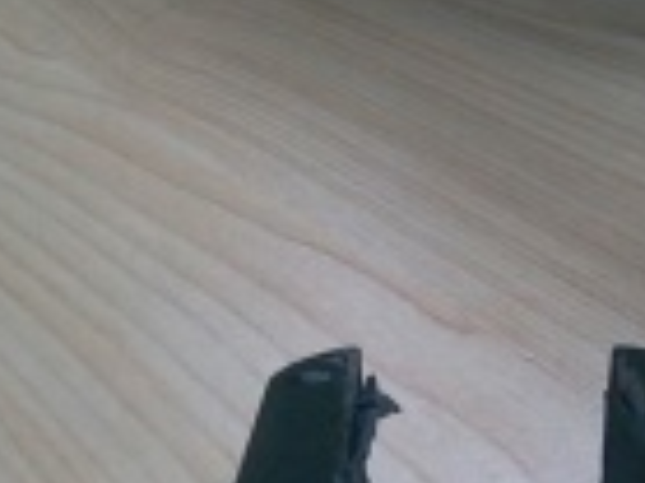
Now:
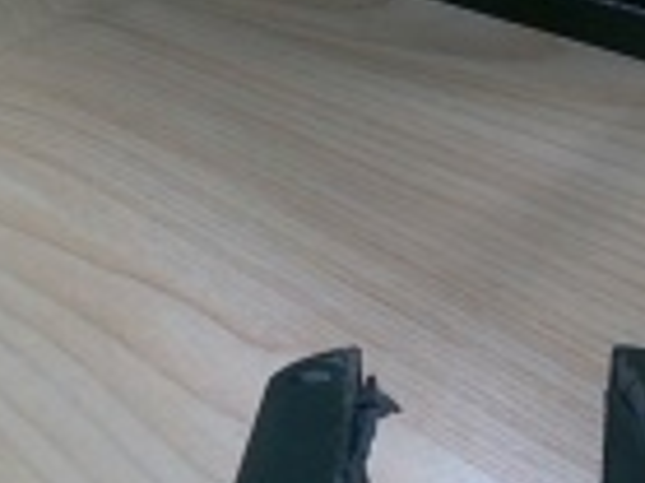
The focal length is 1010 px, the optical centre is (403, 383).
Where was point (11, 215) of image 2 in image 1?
[181, 176]
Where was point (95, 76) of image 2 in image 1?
[265, 40]
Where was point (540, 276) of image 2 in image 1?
out of view
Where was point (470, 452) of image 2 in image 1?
out of view
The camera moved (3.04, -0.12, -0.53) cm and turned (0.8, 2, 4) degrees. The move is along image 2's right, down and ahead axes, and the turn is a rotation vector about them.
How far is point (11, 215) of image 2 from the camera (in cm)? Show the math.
Match in image 1: (181, 176)
Lens distortion: small
Corrected for the turn = (181, 176) rotated by (-0.8, -2, -4) degrees = (131, 206)
Parallax in x = 131 - 11 = 120 px
Pixels from centre = 131 - 403 = -272 px
Depth = (focal length × move right - pixels from centre × move ahead) / parallax = (1010 × 3.04 - (-272) × (-0.53)) / 120 = (3070.4 - 144.16) / 120 = 2926.24 / 120 = 24.4 cm
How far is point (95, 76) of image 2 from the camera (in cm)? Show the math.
Match in image 1: (265, 40)
Lens distortion: small
Corrected for the turn = (265, 40) rotated by (-0.8, -2, -4) degrees = (206, 65)
Parallax in x = 206 - 95 = 111 px
Pixels from centre = 206 - 403 = -197 px
Depth = (focal length × move right - pixels from centre × move ahead) / parallax = (1010 × 3.04 - (-197) × (-0.53)) / 111 = (3070.4 - 104.41) / 111 = 2965.99 / 111 = 26.7 cm
